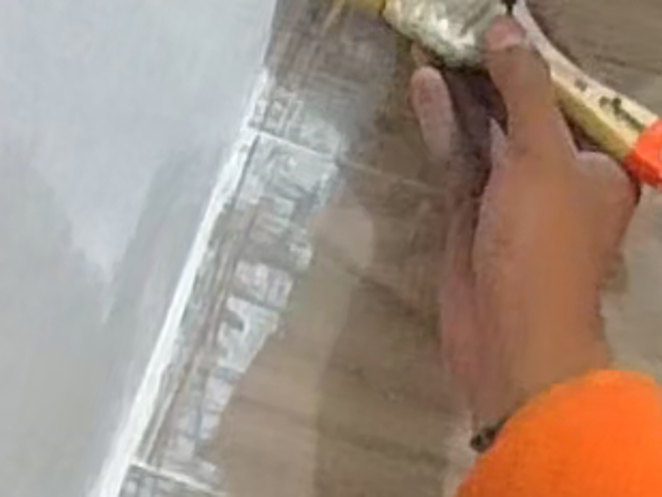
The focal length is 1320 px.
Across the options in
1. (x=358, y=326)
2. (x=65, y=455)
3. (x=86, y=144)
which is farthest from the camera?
(x=358, y=326)

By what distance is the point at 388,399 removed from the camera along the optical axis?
1.869ft

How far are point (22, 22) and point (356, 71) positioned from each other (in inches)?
9.61

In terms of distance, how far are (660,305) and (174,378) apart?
208 mm

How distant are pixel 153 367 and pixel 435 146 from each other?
0.154m

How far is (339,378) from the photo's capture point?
0.571 m

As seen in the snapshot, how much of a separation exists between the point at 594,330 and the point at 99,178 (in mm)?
182

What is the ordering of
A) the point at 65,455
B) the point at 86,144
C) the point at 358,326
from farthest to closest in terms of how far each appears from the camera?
the point at 358,326 → the point at 65,455 → the point at 86,144

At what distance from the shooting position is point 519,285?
459 mm

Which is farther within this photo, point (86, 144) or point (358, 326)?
point (358, 326)

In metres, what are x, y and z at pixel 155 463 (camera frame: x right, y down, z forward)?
(-0.073, 0.090, 0.572)

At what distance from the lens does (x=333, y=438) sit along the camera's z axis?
1.871 ft

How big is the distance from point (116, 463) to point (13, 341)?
0.151m

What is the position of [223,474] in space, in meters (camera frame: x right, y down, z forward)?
(-0.044, 0.095, 0.567)

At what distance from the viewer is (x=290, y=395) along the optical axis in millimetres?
571

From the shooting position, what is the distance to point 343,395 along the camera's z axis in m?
0.571

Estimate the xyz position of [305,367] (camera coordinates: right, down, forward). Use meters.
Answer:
(-0.010, 0.051, 0.571)

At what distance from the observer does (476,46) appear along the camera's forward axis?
52.0 cm

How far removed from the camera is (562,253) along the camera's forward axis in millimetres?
473

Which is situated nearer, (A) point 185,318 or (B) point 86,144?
(B) point 86,144

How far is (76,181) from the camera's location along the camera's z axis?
1.396 feet

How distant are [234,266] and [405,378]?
0.088 m
